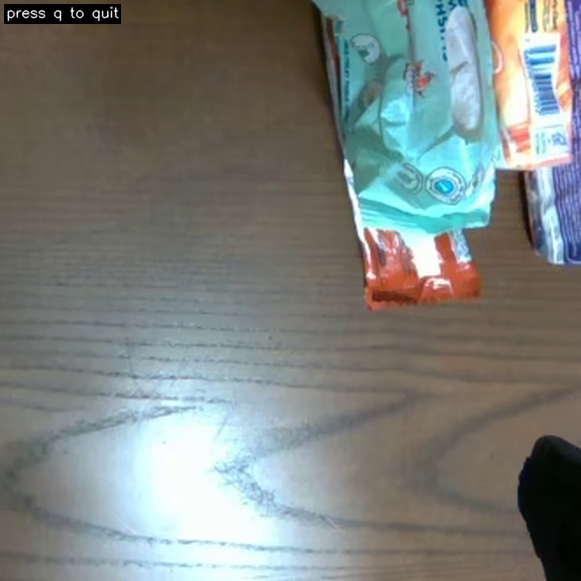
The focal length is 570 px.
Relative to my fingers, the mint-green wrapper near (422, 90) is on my right.
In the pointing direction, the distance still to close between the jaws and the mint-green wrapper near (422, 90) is 12.9 cm.
